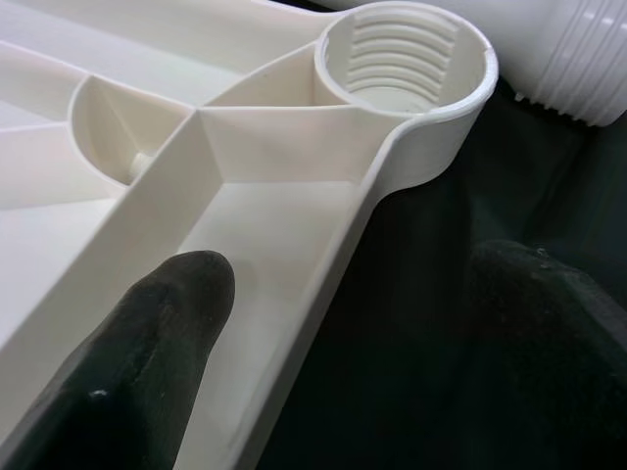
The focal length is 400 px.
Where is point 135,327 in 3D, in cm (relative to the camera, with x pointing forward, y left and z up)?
(6.2, 2.9, -1.5)

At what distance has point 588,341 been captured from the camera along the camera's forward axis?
0.062m

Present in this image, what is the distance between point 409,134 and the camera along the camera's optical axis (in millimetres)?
126

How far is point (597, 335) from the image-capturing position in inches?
2.43

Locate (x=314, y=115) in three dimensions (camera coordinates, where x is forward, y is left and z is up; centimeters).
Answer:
(13.4, 0.1, 4.0)

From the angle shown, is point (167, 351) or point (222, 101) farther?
point (222, 101)

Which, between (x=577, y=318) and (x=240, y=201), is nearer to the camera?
(x=577, y=318)

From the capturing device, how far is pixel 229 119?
5.45 inches

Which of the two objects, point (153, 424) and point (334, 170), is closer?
point (153, 424)

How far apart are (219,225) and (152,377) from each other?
0.094m

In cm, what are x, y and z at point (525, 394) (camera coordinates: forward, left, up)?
(7.7, -4.0, -3.1)

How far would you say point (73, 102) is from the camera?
141 millimetres

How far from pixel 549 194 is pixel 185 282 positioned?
145 mm

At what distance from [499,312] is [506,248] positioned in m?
0.014

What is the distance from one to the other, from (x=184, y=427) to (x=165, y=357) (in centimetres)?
2.2

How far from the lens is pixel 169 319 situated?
66 millimetres

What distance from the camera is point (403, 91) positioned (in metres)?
0.174

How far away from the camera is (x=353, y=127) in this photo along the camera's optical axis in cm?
13.1

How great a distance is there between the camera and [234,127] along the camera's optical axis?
0.141 metres

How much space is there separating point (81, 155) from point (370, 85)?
119mm

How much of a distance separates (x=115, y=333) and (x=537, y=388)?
0.074m
